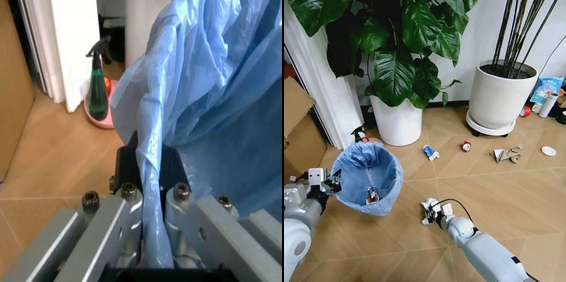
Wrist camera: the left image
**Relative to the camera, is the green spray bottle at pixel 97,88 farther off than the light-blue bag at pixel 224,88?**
Yep.

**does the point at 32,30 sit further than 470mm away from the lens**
Yep.

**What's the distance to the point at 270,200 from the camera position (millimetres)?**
217mm.

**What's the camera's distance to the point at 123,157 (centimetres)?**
11.9cm.

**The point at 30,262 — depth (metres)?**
0.061m.

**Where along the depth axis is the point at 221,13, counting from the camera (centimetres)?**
14.4cm.

